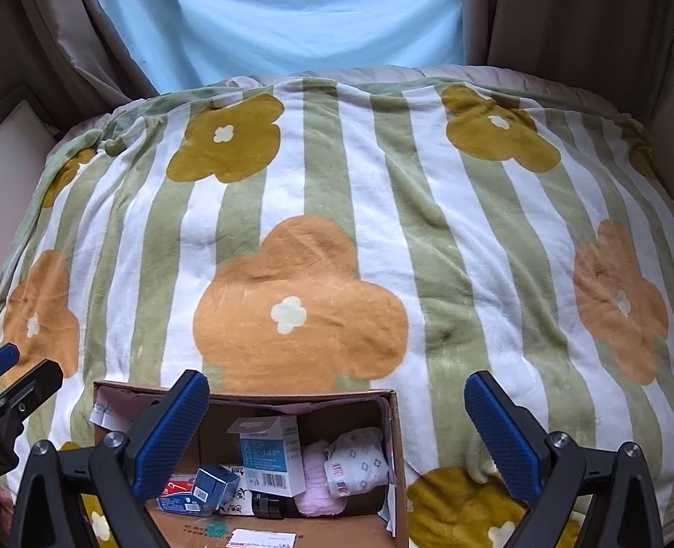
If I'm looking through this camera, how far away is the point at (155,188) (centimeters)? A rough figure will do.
46 centimeters
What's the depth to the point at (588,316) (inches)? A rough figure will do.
12 inches
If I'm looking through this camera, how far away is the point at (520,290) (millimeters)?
333 millimeters
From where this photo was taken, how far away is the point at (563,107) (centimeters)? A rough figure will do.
51 centimeters
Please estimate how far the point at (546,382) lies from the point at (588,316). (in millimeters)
133 millimeters
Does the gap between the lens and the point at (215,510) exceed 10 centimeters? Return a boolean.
true
